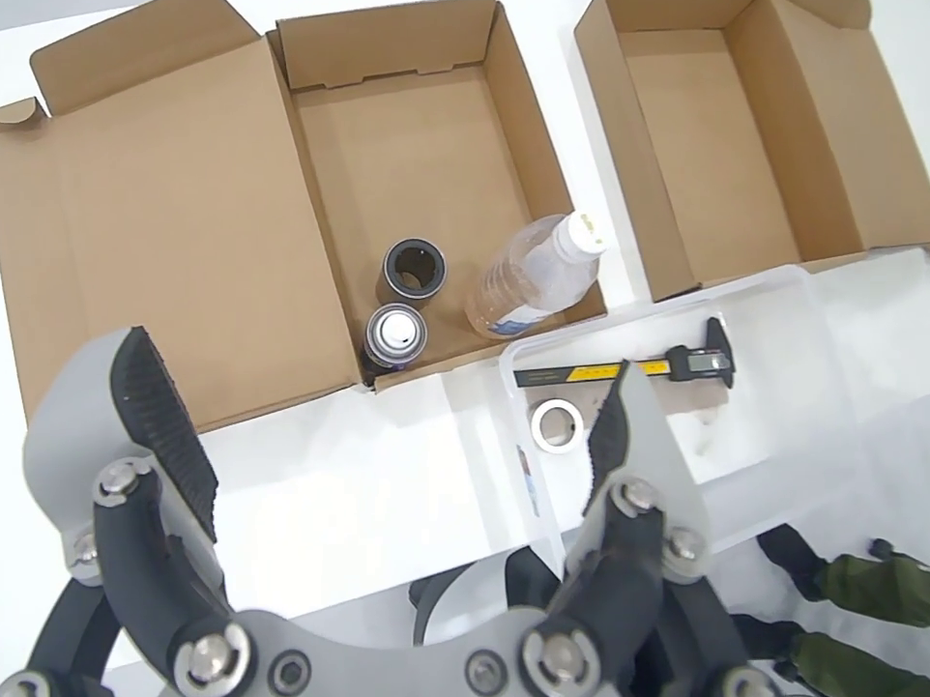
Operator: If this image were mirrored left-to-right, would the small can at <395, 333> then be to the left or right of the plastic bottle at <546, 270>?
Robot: right
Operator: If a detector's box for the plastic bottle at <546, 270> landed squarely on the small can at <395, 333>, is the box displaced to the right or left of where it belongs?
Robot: left
